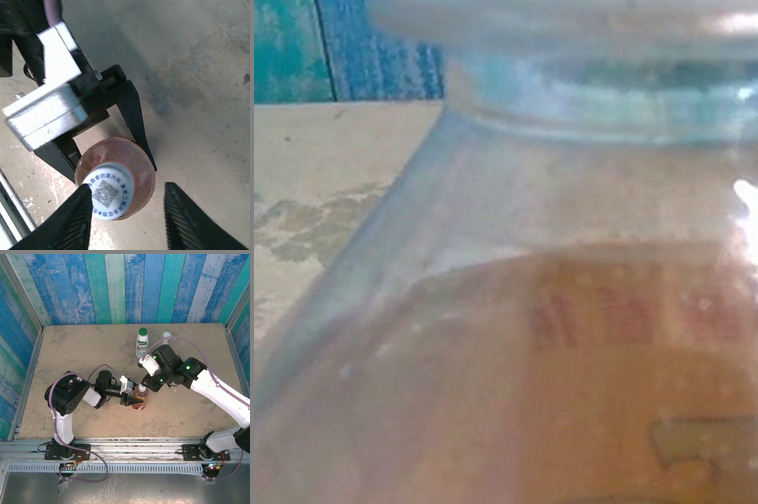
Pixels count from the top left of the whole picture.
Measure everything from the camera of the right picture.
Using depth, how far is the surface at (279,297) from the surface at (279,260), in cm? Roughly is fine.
about 3 cm
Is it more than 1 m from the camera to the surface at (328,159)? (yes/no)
no
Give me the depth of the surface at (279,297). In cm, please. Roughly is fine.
about 37 cm
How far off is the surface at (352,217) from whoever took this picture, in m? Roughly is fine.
about 0.43 m
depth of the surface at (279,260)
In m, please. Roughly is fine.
about 0.40 m
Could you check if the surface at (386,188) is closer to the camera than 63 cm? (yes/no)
yes
